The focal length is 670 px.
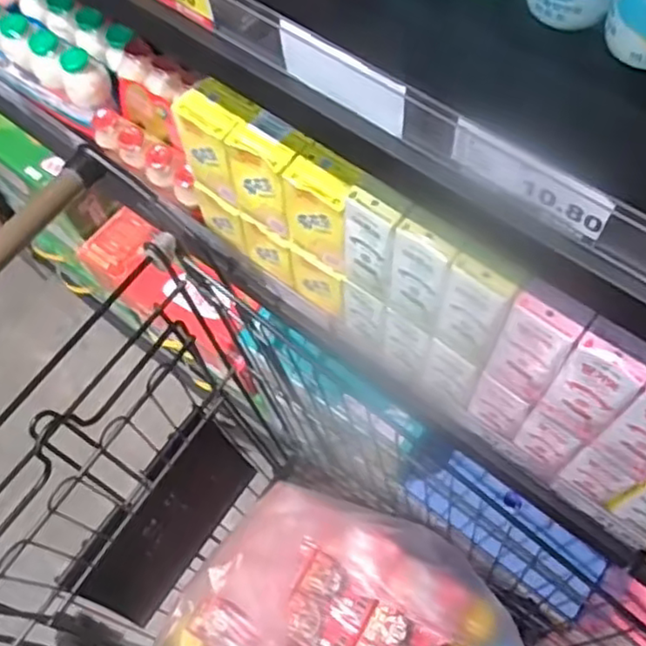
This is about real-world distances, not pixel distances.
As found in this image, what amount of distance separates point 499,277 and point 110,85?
544mm

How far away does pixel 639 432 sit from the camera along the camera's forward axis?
47.1cm

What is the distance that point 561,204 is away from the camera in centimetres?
34.6

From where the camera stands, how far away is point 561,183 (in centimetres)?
33.8

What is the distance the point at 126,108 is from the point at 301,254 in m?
0.30

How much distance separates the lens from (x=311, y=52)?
0.40m

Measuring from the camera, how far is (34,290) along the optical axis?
1513mm

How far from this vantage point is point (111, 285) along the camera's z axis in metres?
1.10

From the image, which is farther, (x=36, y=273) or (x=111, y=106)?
(x=36, y=273)

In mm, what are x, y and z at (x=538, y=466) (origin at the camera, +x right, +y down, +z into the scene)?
(203, 135, 628)

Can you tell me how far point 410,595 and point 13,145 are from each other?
92.4 cm

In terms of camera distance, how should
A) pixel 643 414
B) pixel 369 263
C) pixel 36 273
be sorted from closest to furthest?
pixel 643 414 → pixel 369 263 → pixel 36 273

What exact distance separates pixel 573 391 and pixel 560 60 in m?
0.23

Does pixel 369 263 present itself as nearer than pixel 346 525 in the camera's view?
Yes

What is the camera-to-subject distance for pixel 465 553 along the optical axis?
29.19 inches

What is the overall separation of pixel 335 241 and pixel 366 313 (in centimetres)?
8.5

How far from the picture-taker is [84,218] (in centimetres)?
103.7

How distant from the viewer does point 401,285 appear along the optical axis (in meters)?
0.55

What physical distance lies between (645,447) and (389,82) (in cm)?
31.3

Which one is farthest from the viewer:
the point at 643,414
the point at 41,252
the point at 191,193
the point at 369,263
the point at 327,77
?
the point at 41,252

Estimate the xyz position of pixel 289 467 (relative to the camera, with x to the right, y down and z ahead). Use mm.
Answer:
(-48, 205, 951)

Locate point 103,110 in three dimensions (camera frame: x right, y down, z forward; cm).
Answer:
(-24.9, -24.1, 75.5)

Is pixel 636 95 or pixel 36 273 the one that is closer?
pixel 636 95
